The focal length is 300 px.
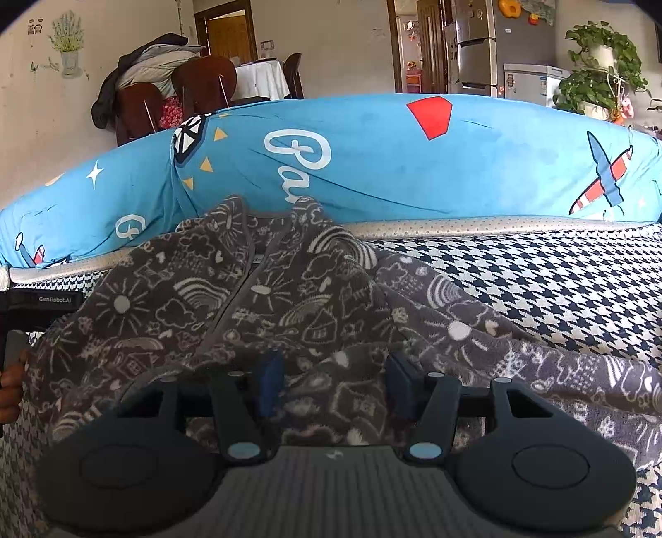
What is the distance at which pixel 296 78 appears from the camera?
6.102ft

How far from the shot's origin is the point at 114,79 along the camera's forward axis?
40.45 inches

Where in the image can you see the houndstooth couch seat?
(538, 281)

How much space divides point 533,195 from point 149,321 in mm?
491

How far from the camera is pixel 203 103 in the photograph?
132.7 centimetres

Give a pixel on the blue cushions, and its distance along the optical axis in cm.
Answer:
(372, 165), 36.4 cm

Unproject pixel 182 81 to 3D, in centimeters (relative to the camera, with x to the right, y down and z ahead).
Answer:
(-79.0, -108.0, 120.5)

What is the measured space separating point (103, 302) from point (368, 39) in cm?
424.6

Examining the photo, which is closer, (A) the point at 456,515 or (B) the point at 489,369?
(A) the point at 456,515

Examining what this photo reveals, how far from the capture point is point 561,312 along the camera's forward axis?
0.793ft

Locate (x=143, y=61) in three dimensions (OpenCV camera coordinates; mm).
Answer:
(-964, -1146, 1020)

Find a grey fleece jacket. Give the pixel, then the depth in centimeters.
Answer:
[315, 306], 27.1 centimeters

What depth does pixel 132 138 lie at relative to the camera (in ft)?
4.479

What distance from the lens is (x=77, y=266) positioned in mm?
417

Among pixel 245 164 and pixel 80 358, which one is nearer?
pixel 80 358

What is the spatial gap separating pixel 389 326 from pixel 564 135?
40.8 cm

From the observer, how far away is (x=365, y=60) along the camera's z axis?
314.5cm

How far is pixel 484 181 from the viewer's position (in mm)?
358

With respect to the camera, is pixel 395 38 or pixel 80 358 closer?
pixel 80 358

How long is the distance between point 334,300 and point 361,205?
0.172m
